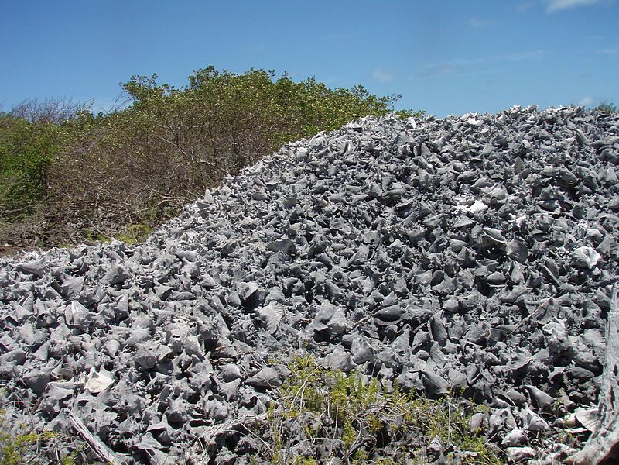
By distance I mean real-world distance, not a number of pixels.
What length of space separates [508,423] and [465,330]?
541 millimetres

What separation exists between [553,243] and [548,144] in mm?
1272

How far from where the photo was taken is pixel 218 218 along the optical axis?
4273 mm

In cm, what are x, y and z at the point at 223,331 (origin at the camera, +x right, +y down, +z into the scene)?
(-42, 48, 288)

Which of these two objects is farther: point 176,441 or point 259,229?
point 259,229

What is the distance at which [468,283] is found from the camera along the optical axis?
320cm

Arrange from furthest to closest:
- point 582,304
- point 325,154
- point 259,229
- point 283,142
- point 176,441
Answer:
point 283,142
point 325,154
point 259,229
point 582,304
point 176,441

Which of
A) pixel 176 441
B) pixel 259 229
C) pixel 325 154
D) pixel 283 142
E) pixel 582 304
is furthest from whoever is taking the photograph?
pixel 283 142

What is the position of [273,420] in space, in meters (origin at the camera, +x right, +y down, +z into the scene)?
(-0.14, 0.74, 2.36)

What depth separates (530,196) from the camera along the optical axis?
379 centimetres

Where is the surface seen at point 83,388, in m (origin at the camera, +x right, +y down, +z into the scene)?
(-0.97, 0.67, 2.54)

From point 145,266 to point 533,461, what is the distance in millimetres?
2364

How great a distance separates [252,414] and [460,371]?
966 mm

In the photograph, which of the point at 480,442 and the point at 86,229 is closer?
the point at 480,442

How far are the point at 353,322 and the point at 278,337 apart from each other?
39 cm

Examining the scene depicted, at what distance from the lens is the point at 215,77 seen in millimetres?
8922

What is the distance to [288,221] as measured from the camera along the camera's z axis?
3756 millimetres

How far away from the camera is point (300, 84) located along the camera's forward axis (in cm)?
974

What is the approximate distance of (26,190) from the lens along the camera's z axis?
8453 millimetres

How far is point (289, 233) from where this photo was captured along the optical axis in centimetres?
362

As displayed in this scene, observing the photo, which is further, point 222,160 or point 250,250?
point 222,160

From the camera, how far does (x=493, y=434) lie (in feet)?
8.13

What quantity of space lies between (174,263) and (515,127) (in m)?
2.95
